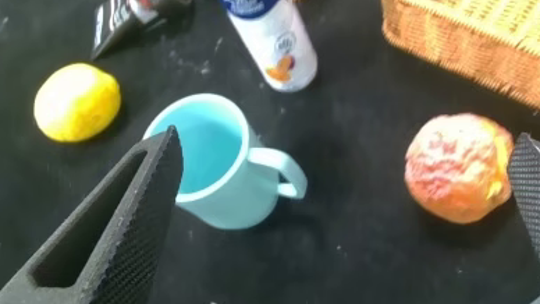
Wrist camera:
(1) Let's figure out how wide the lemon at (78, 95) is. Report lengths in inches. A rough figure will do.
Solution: 3in
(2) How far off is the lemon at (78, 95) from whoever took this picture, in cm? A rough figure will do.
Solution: 42cm
